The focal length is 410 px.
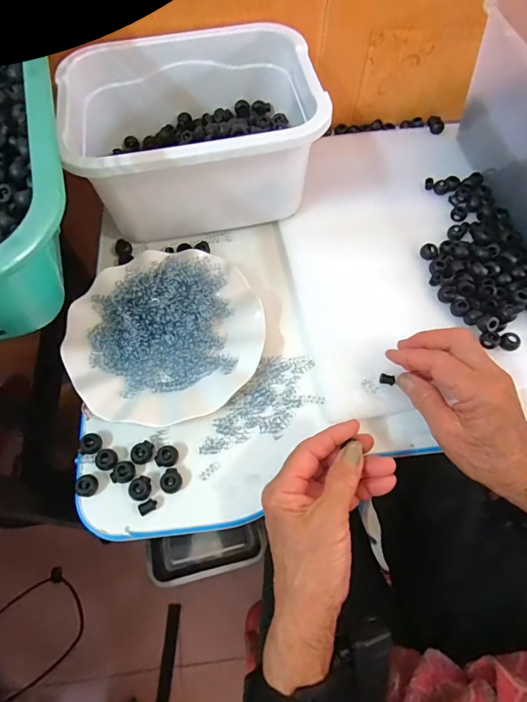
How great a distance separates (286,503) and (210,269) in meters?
0.243

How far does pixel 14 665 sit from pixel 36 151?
3.409 ft

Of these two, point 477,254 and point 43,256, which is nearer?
point 43,256

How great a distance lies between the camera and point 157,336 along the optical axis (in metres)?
0.380

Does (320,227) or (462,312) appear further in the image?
(320,227)

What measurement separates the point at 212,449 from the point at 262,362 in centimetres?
9.4

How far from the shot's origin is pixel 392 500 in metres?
0.466

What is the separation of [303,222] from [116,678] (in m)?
0.918

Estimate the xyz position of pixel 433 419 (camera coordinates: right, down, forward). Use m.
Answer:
(0.136, 0.055, 0.325)

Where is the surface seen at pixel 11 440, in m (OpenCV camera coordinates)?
(-0.293, 0.104, 0.472)

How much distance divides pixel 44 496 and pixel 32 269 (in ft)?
1.118

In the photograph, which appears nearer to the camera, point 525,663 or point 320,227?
point 525,663

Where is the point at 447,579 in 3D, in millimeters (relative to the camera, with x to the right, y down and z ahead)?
(197, 245, 435)

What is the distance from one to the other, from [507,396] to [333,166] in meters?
0.348

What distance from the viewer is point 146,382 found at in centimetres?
37.4

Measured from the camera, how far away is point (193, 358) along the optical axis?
38.0 cm

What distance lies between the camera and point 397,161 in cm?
52.0

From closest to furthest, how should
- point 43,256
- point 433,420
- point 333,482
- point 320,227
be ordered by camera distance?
point 43,256, point 333,482, point 433,420, point 320,227

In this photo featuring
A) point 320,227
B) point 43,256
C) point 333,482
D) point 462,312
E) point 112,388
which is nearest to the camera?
point 43,256

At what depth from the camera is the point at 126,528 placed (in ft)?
1.074

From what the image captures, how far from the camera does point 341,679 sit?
0.276 m

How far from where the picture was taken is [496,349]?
397mm

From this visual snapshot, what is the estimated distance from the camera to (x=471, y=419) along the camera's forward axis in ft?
1.001
